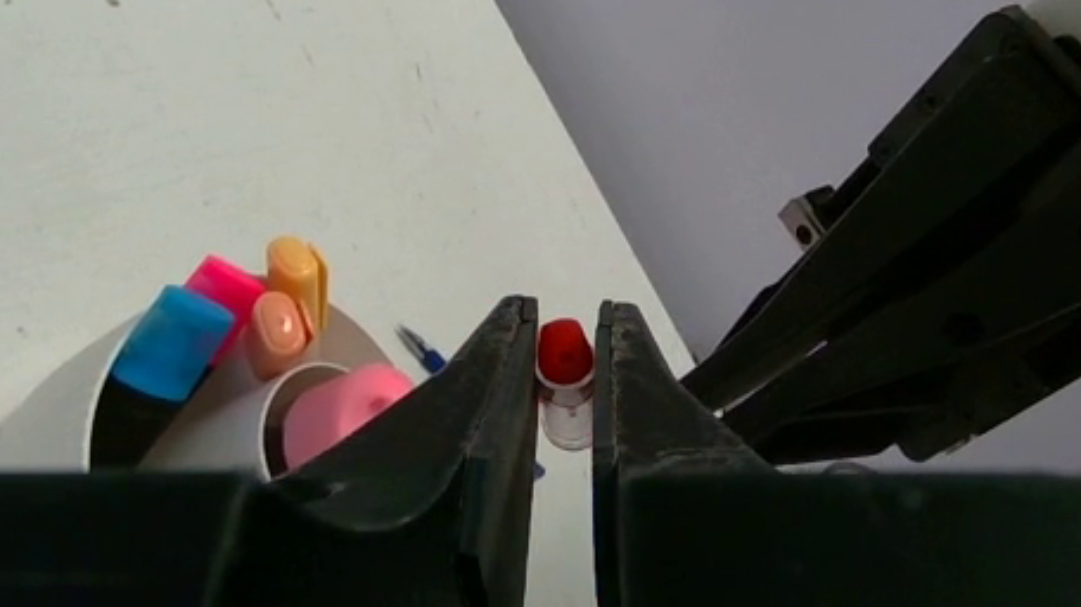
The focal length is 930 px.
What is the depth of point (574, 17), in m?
0.863
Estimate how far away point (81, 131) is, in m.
0.427
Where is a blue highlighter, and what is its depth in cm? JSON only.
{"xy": [164, 356], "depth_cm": 30.0}
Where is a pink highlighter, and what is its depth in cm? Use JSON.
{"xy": [344, 404], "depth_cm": 29.2}
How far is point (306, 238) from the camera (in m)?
0.518
